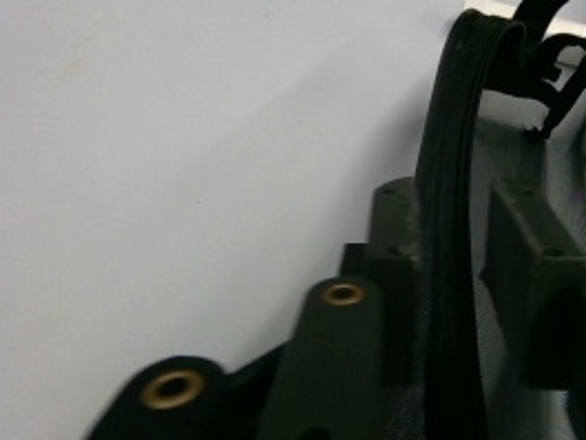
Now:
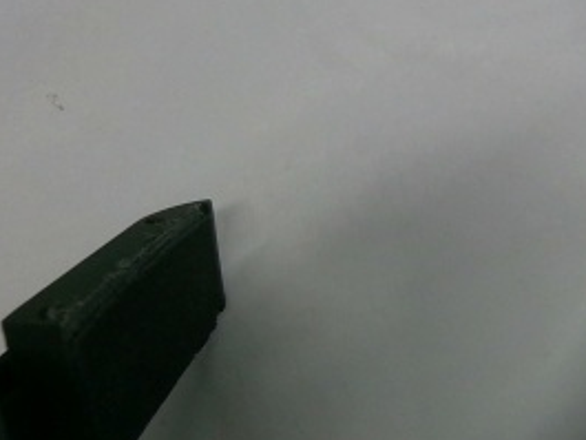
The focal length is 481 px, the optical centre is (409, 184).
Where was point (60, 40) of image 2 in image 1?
out of view
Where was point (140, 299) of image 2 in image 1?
on the gripper
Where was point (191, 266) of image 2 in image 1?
on the gripper
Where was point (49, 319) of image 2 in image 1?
on the gripper
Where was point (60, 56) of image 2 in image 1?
out of view
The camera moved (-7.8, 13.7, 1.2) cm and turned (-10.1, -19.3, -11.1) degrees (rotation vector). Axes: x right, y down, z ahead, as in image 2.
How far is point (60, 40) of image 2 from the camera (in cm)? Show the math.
Match in image 1: out of view, so can't triangulate
Estimated depth ≈ 12.7 cm
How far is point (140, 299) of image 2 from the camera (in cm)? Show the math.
Match in image 1: it moves with the camera, so can't triangulate
Estimated depth ≈ 6.1 cm
